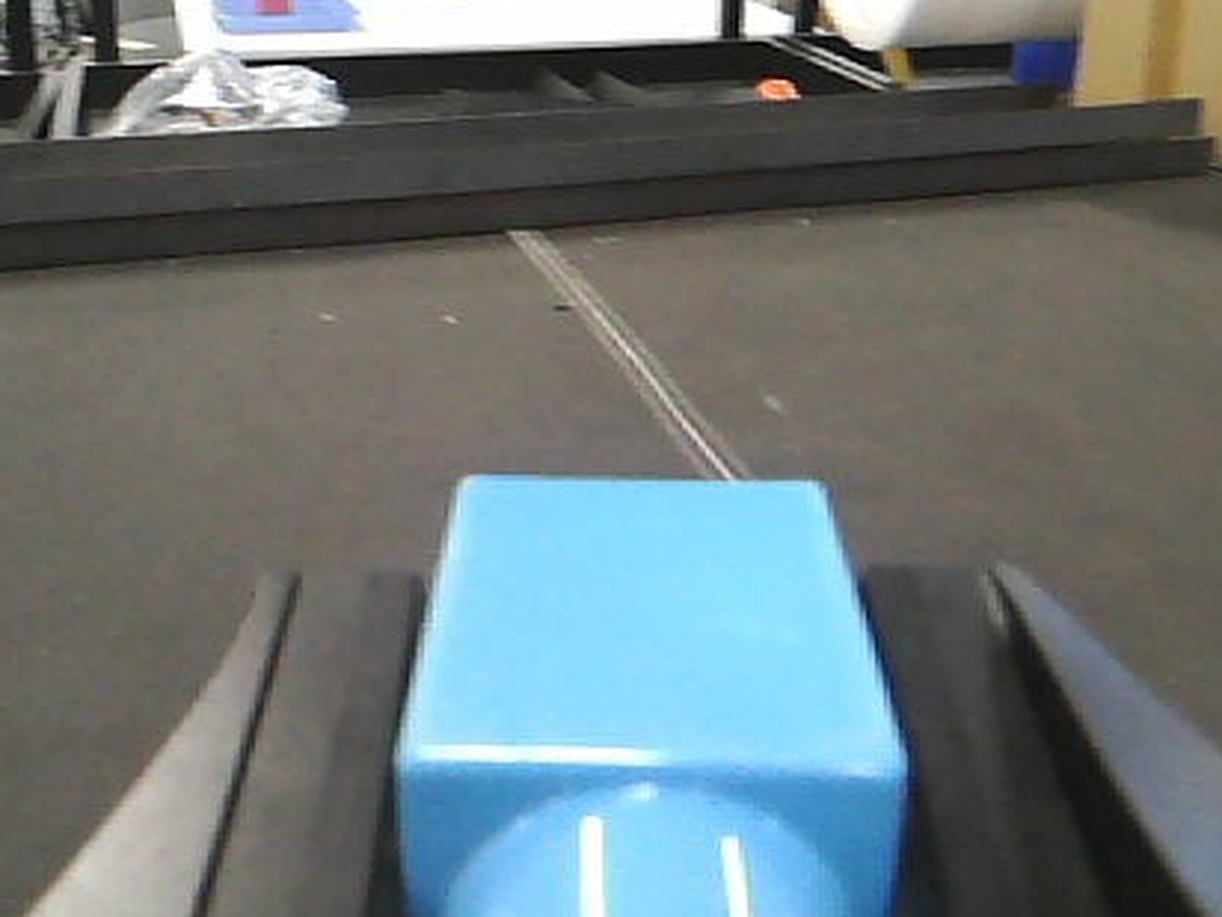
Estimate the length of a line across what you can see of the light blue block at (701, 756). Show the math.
Physical size ≈ 3.0 cm
Edges: (398, 756), (909, 756)
Apparent size = 909 - 398 = 511 px
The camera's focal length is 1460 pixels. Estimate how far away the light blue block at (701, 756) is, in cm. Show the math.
Depth = focal length * physical size / apparent size = 1460 * 3.0 / 511 = 8.6 cm
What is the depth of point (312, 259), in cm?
118.6
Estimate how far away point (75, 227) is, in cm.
117.7
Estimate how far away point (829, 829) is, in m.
0.085
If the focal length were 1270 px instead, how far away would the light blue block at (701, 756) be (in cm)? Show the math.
Depth = focal length * physical size / apparent size = 1270 * 3.0 / 511 = 7.5 cm
